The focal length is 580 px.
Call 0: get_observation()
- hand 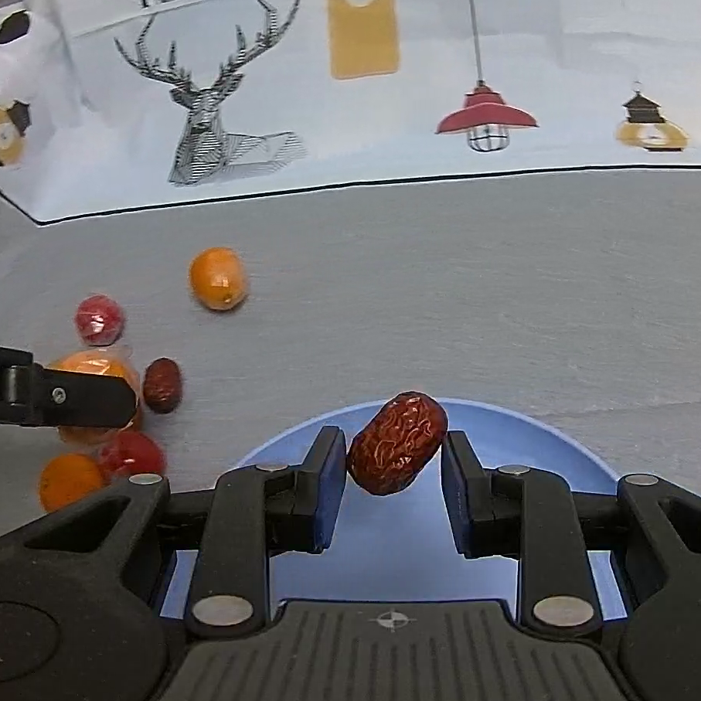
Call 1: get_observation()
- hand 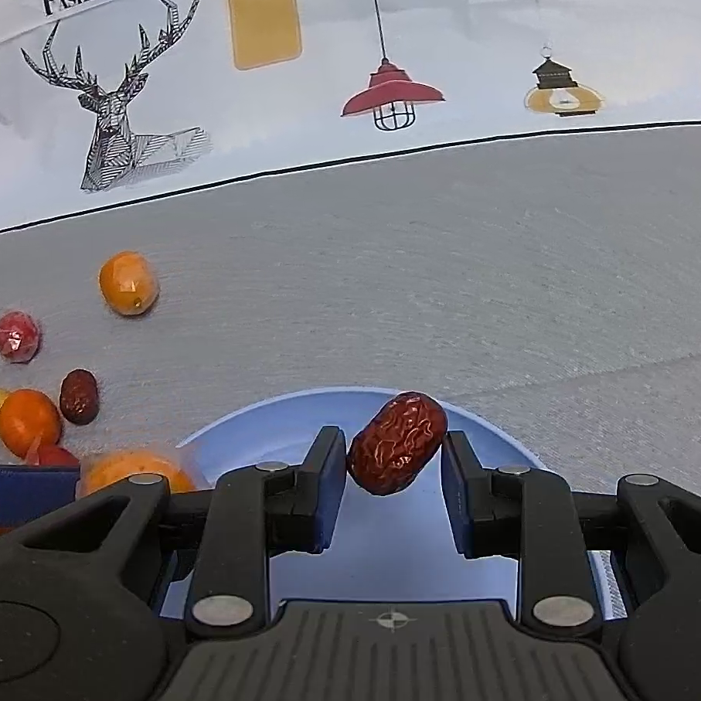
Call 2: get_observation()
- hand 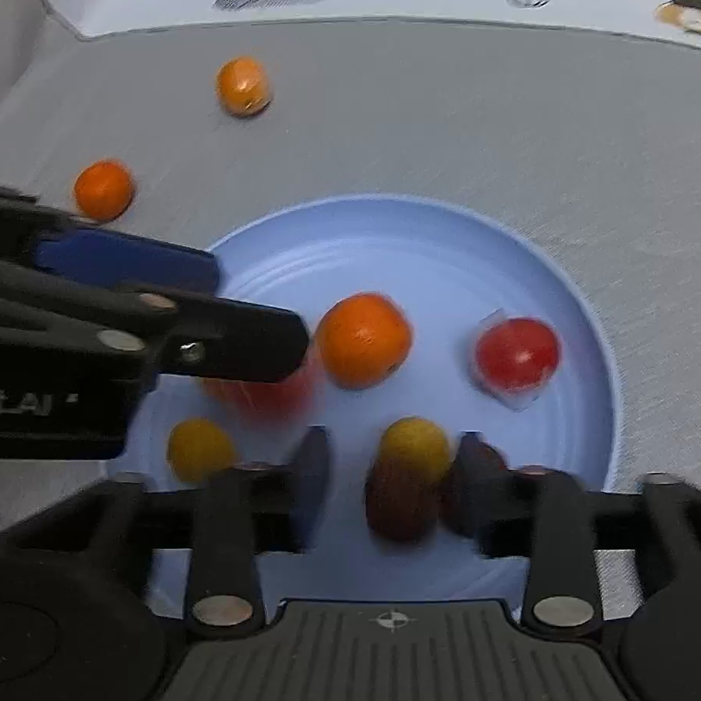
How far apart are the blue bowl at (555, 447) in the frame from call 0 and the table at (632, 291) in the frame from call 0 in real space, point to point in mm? 130
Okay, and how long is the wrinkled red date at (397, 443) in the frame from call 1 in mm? 30
